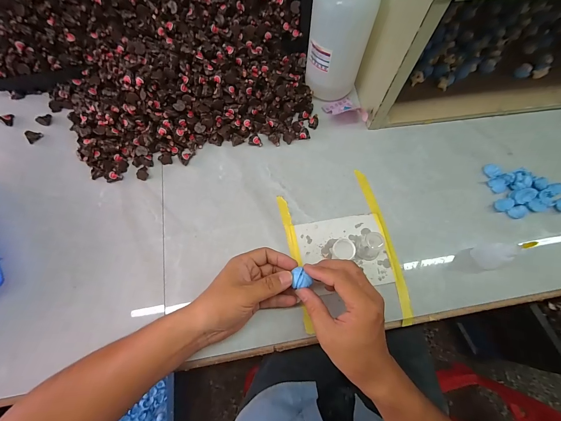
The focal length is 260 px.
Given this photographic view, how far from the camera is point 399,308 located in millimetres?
363

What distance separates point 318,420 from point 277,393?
0.088m

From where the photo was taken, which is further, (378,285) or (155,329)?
(378,285)

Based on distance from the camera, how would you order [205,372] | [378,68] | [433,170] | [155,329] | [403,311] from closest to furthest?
1. [155,329]
2. [403,311]
3. [378,68]
4. [433,170]
5. [205,372]

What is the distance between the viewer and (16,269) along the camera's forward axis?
0.387 meters

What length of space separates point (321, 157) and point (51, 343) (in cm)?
47.7

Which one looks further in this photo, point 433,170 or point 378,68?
point 433,170

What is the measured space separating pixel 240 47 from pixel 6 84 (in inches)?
16.65

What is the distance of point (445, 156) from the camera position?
0.453m

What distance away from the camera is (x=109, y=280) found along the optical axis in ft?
1.242

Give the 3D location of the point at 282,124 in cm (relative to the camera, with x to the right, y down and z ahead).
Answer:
(0.4, -14.9, 45.5)

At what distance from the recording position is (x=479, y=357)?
906 mm

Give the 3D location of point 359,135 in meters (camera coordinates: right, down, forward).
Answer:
(0.141, -0.134, 0.464)

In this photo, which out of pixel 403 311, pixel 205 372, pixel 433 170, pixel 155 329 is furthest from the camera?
pixel 205 372

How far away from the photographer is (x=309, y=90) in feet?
1.540

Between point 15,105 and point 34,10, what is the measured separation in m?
0.169

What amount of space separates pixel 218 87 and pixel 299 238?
285mm

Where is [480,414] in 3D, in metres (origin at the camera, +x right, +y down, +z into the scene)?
(0.702, 0.717, 0.915)

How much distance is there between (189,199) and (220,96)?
17.9 centimetres

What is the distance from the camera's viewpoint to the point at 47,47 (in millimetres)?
444

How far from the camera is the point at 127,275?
1.248 feet

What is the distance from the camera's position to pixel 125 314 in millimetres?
360

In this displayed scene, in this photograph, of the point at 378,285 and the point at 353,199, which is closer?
the point at 378,285
